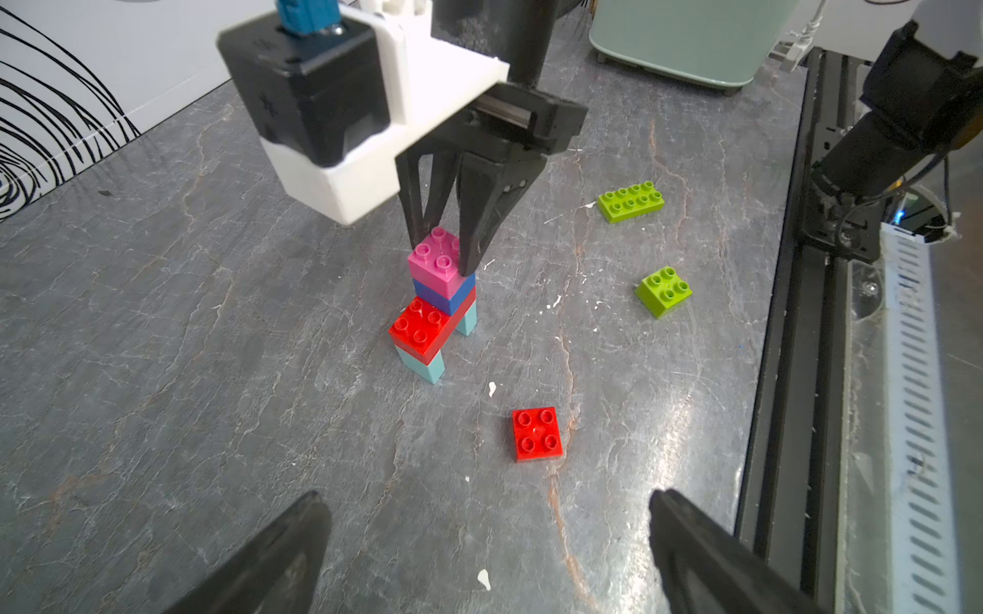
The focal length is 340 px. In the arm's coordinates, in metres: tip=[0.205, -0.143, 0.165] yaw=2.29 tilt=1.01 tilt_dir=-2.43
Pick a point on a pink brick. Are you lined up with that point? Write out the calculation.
Pink brick: pixel (433, 260)
Where the gripper would land if it went straight down: (484, 519)
Offset right in the picture ≈ -0.033 m
Offset up in the picture ≈ 0.130 m
Picture right, in the arm's axes = (cos(yaw), sin(yaw)) = (cos(2.29), sin(2.29)) = (-0.659, 0.752)
Picture up, in the arm's axes = (-sin(yaw), cos(yaw)) = (-0.752, -0.659)
Move = offset right * picture right + offset up * picture up = -0.033 * (-0.659, 0.752) + 0.130 * (-0.752, -0.659) = (-0.076, -0.110) m
Target = tip + move = (0.205, -0.143) + (-0.076, -0.110) = (0.129, -0.253) m
Distance to move = sqrt((-0.076)^2 + (-0.110)^2) = 0.134 m
Lined up (within 0.02 m)? 0.134 >= 0.02, so no
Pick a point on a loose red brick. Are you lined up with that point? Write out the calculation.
Loose red brick: pixel (536, 433)
Where the gripper would land if it went straight down: (484, 519)
Offset right in the picture ≈ 0.036 m
Offset up in the picture ≈ 0.050 m
Picture right, in the arm's axes = (cos(yaw), sin(yaw)) = (cos(2.29), sin(2.29)) = (-0.659, 0.752)
Picture up, in the arm's axes = (-sin(yaw), cos(yaw)) = (-0.752, -0.659)
Move = offset right * picture right + offset up * picture up = 0.036 * (-0.659, 0.752) + 0.050 * (-0.752, -0.659) = (-0.061, -0.006) m
Target = tip + move = (0.205, -0.143) + (-0.061, -0.006) = (0.144, -0.149) m
Distance to move = sqrt((-0.061)^2 + (-0.006)^2) = 0.061 m
Lined up (within 0.02 m)? 0.061 >= 0.02, so no
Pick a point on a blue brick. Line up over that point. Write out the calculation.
Blue brick: pixel (442, 302)
Where the gripper would land if it went straight down: (484, 519)
Offset right in the picture ≈ -0.029 m
Offset up in the picture ≈ 0.117 m
Picture right, in the arm's axes = (cos(yaw), sin(yaw)) = (cos(2.29), sin(2.29)) = (-0.659, 0.752)
Picture up, in the arm's axes = (-sin(yaw), cos(yaw)) = (-0.752, -0.659)
Move = offset right * picture right + offset up * picture up = -0.029 * (-0.659, 0.752) + 0.117 * (-0.752, -0.659) = (-0.069, -0.099) m
Target = tip + move = (0.205, -0.143) + (-0.069, -0.099) = (0.136, -0.242) m
Distance to move = sqrt((-0.069)^2 + (-0.099)^2) = 0.121 m
Already lined up (within 0.02 m)? 0.121 >= 0.02, so no
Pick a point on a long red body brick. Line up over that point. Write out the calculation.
Long red body brick: pixel (424, 328)
Where the gripper would land if it went straight down: (484, 519)
Offset right in the picture ≈ -0.042 m
Offset up in the picture ≈ 0.106 m
Picture right, in the arm's axes = (cos(yaw), sin(yaw)) = (cos(2.29), sin(2.29)) = (-0.659, 0.752)
Picture up, in the arm's axes = (-sin(yaw), cos(yaw)) = (-0.752, -0.659)
Move = offset right * picture right + offset up * picture up = -0.042 * (-0.659, 0.752) + 0.106 * (-0.752, -0.659) = (-0.052, -0.101) m
Target = tip + move = (0.205, -0.143) + (-0.052, -0.101) = (0.153, -0.244) m
Distance to move = sqrt((-0.052)^2 + (-0.101)^2) = 0.114 m
Already lined up (within 0.02 m)? 0.114 >= 0.02, so no
